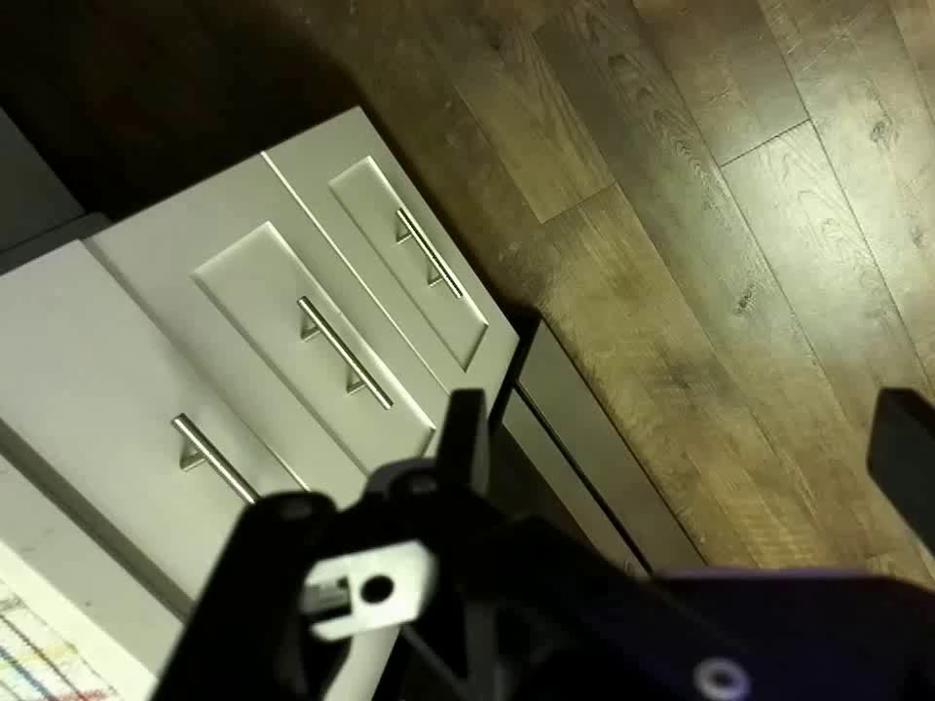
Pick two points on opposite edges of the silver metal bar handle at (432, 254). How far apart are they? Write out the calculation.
Physical size: about 16.4 cm
Edges: (399, 209), (462, 296)
Apparent size = sqrt((462 - 399)^2 + (296 - 209)^2) = 107 px
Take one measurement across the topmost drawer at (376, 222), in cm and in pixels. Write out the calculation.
Physical size: about 45.2 cm
Edges: (311, 130), (495, 392)
Apparent size = sqrt((495 - 311)^2 + (392 - 130)^2) = 320 px
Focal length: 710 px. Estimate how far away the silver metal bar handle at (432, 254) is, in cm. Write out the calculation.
Depth = focal length * physical size / apparent size = 710 * 16.4 / 107 = 108.8 cm
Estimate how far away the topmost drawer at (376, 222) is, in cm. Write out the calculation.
Depth = focal length * physical size / apparent size = 710 * 45.2 / 320 = 100.3 cm
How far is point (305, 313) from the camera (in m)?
0.766
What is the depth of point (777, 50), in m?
1.080
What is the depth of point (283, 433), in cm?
68.4
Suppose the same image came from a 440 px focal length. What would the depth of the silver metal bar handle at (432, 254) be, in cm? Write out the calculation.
Depth = focal length * physical size / apparent size = 440 * 16.4 / 107 = 67.4 cm
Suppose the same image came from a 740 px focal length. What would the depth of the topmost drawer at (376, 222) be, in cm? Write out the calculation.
Depth = focal length * physical size / apparent size = 740 * 45.2 / 320 = 104.5 cm
